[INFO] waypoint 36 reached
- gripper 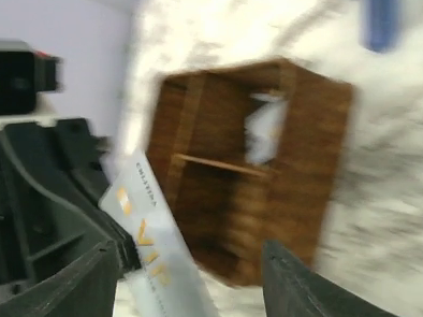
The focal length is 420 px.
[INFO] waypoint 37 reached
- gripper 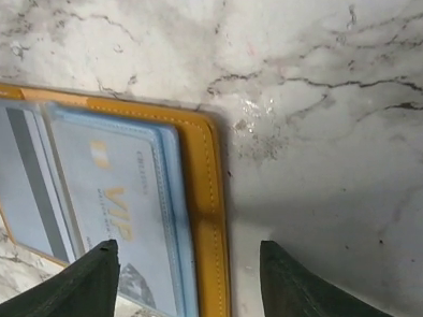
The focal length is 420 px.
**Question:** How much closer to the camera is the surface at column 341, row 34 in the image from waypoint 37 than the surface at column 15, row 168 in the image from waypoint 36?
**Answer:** 4.5 inches

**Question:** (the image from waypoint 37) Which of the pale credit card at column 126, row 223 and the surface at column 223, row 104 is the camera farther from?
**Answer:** The pale credit card at column 126, row 223

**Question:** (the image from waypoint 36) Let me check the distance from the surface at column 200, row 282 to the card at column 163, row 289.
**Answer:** About 0.8 inches

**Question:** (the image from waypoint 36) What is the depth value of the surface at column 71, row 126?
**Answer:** About 9.7 inches

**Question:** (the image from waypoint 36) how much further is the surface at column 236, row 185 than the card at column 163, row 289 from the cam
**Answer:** About 12.8 inches

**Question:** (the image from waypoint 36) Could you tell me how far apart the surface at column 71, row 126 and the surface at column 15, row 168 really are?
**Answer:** About 1.6 inches

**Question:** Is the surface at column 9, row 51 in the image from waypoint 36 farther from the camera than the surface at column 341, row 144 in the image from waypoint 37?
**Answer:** Yep

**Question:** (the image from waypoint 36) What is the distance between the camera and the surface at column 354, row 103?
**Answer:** About 14.5 inches

